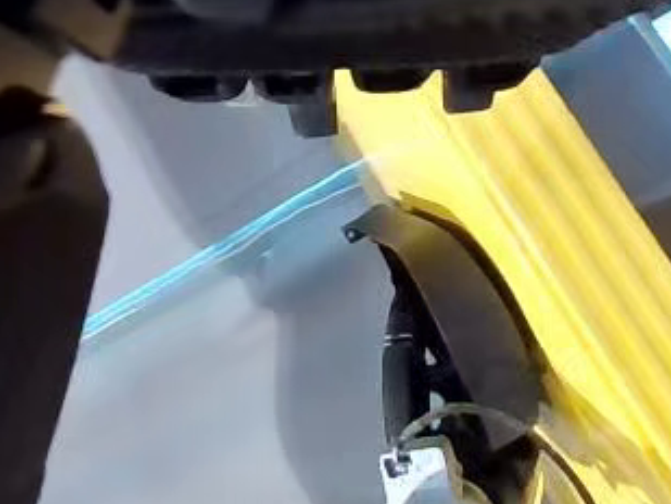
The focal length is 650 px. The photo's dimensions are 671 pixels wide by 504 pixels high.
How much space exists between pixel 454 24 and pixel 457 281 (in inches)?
11.99

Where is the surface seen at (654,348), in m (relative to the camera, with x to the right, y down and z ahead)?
(0.126, 0.038, 0.270)

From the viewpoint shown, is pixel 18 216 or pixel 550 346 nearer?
pixel 18 216

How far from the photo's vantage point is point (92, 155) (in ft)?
0.21

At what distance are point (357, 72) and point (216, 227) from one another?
90.7 centimetres

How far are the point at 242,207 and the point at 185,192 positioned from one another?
0.09 m

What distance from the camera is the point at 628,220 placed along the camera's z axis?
271 mm

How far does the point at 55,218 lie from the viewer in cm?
6.0

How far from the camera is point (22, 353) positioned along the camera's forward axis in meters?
0.06

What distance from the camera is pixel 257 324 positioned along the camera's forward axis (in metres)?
0.95

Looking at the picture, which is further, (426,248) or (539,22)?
(426,248)

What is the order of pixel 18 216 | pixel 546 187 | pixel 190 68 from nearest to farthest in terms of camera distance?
pixel 18 216, pixel 190 68, pixel 546 187

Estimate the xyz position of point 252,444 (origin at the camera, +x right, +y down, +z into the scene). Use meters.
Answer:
(-0.114, 0.268, 0.918)

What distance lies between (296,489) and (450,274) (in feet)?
2.11

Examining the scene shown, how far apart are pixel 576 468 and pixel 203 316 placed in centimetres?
62.8

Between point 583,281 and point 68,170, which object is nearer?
point 68,170

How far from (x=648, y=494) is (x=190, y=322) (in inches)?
28.16

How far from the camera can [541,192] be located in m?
0.27

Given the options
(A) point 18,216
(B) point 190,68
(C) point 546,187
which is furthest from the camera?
(C) point 546,187

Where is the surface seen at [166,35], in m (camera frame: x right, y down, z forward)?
(-0.018, -0.023, 0.068)

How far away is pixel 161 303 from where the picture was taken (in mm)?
938

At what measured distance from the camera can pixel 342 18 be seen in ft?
0.21

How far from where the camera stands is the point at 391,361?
41.3cm
